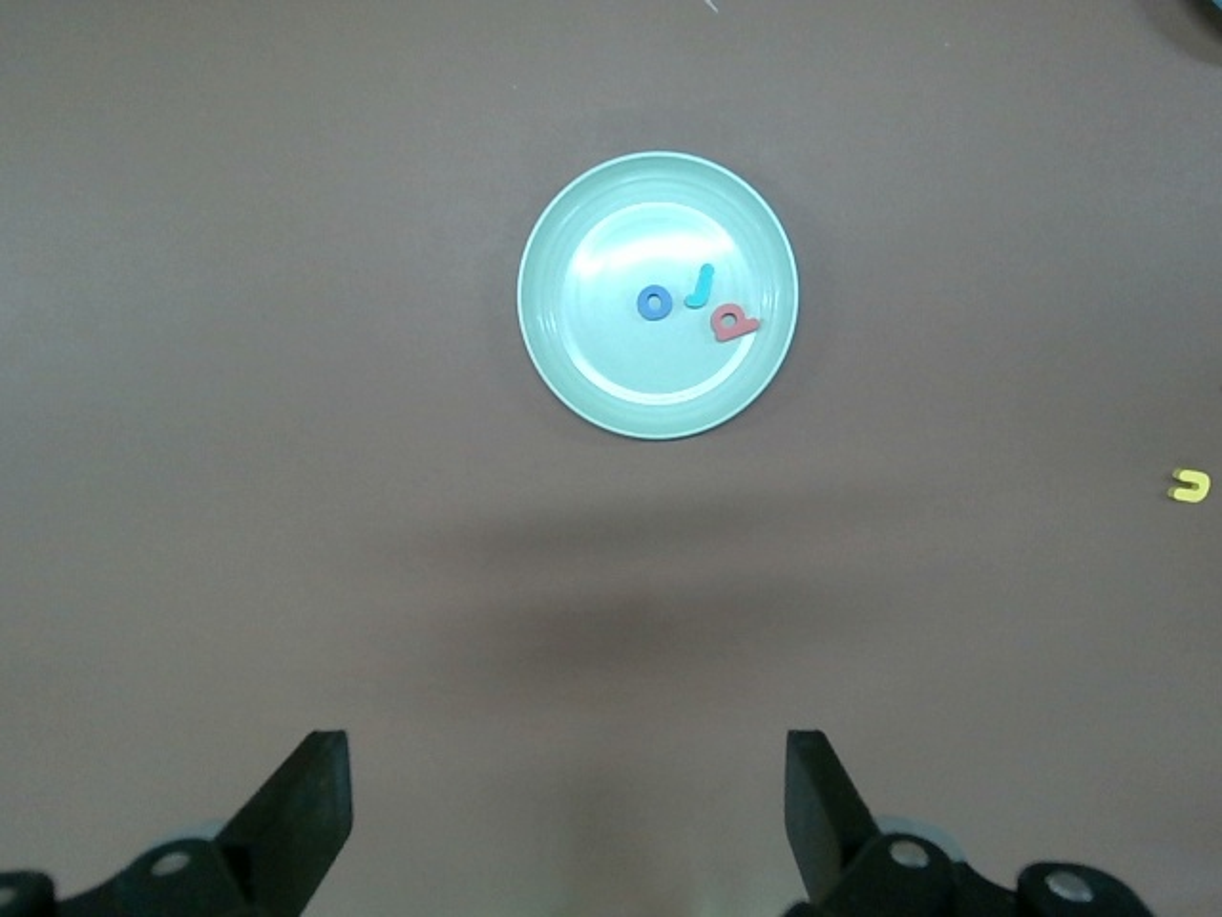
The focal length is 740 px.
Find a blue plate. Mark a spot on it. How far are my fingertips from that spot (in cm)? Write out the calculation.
Where the fingertips would meet: at (570, 746), depth ≈ 16.4 cm
Blue plate: at (659, 272), depth ≈ 53.6 cm
Ahead = object depth − fingertip depth = 53.6 − 16.4 = 37.2 cm
Right of the fingertips ≈ 4.1 cm
Down from the fingertips ≈ -20.3 cm
Total distance = √(ahead² + right² + down²) = √(37.2² + 4.1² + (-20.3)²) = 42.6 cm
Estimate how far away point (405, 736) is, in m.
0.610
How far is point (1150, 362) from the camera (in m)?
0.540
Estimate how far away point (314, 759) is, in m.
0.135
